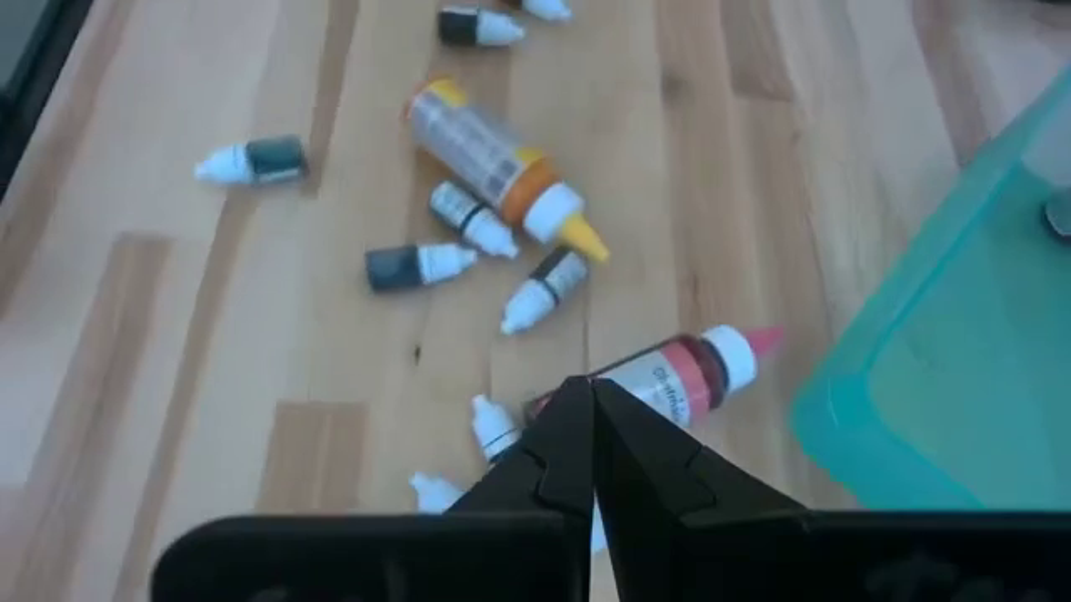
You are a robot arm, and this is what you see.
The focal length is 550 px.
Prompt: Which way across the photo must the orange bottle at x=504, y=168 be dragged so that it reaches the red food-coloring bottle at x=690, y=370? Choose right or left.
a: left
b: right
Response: b

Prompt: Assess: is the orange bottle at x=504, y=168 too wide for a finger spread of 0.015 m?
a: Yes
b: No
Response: a

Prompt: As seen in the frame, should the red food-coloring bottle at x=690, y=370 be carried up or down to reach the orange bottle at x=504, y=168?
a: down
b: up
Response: b

